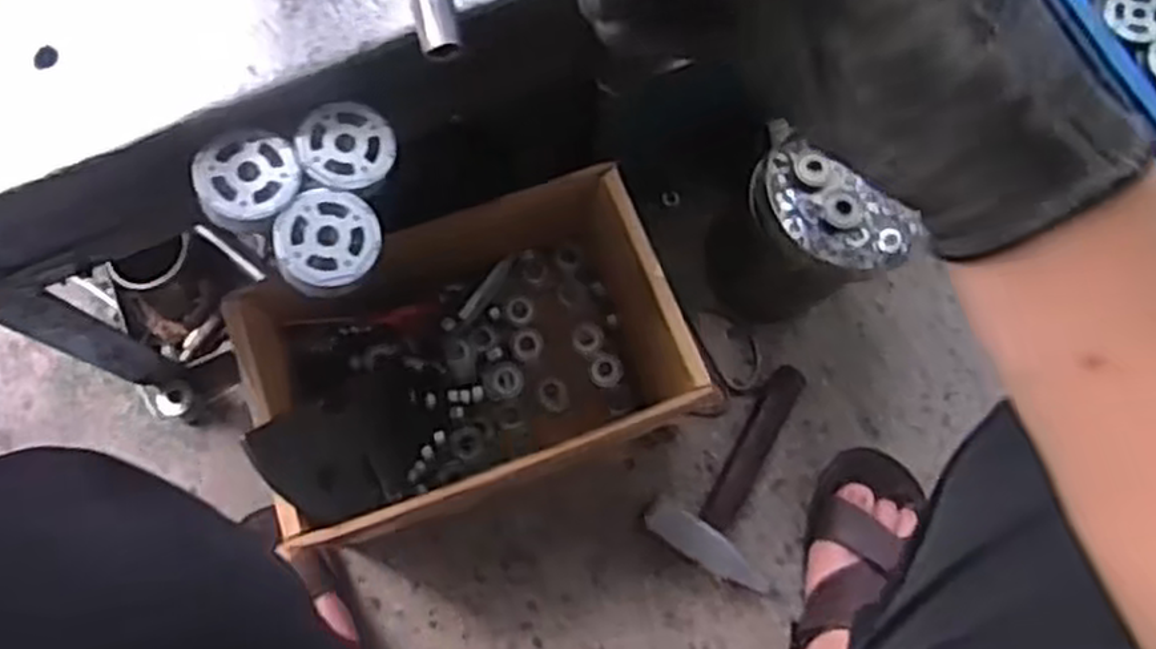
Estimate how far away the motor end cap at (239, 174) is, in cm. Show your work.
Edges: (191, 178), (302, 178)
Real span: about 5.7 cm
Apparent span = 302 - 191 = 111 px
Focal length: about 950 px
Depth = focal length * real span / apparent span = 950 * 5.7 / 111 = 48.8 cm
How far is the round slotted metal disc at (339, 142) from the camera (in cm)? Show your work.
Edges: (293, 144), (397, 144)
Real span: about 5.6 cm
Apparent span = 397 - 293 = 104 px
Depth = focal length * real span / apparent span = 950 * 5.6 / 104 = 51.2 cm
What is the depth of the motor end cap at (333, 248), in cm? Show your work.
Edges: (270, 241), (382, 241)
Real span: about 5.7 cm
Apparent span = 382 - 270 = 112 px
Depth = focal length * real span / apparent span = 950 * 5.7 / 112 = 48.3 cm
